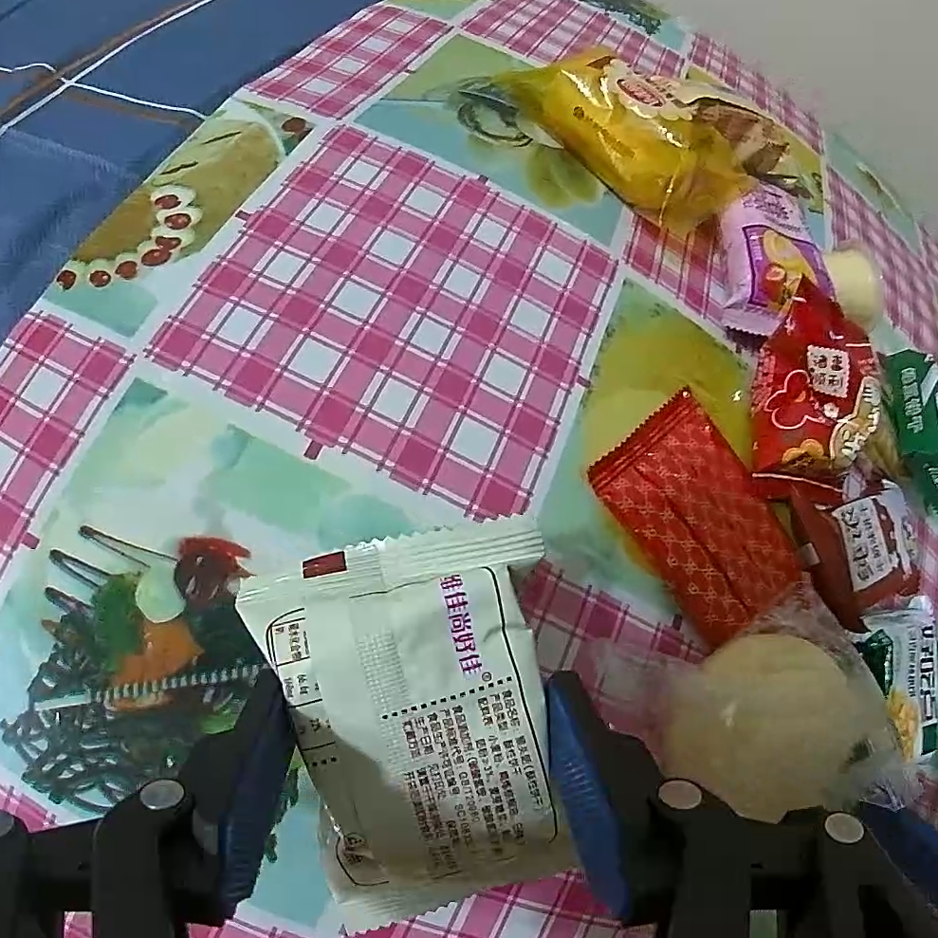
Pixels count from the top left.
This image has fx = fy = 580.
Question: The table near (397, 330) is how far from the camera?
[A] 16.7 centimeters
[B] 32.8 centimeters
Answer: A

Question: Would the flat white sachet go between two walls 2 centimeters apart?
[A] No
[B] Yes
Answer: A

Question: Tell me how far into the scene the flat white sachet sits, measured from the camera.
[A] 5.9 centimeters
[B] 33.1 centimeters
[C] 18.6 centimeters
[D] 10.5 centimeters
Answer: D

